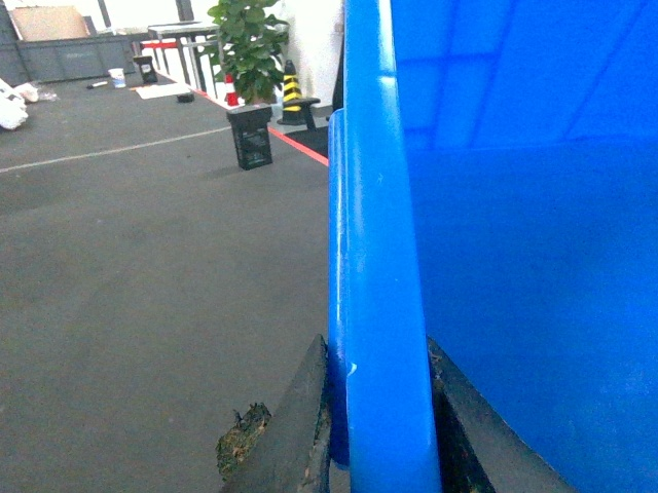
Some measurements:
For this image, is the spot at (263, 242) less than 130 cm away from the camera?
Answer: yes
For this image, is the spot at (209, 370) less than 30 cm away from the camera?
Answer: no
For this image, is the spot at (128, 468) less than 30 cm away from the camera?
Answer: no
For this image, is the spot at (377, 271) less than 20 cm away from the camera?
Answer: yes
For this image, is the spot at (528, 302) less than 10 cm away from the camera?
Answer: no
